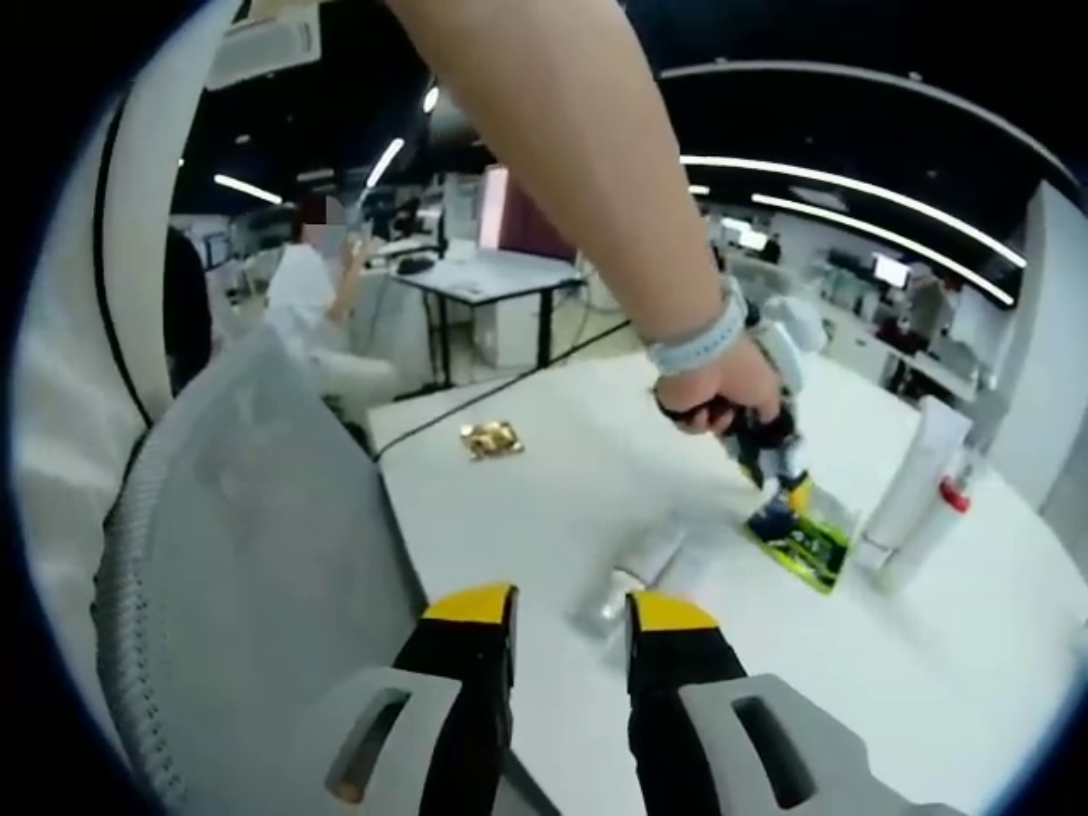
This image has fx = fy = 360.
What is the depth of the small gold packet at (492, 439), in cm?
42.9
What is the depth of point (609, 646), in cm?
21.6
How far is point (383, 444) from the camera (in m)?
0.389
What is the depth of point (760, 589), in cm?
25.5
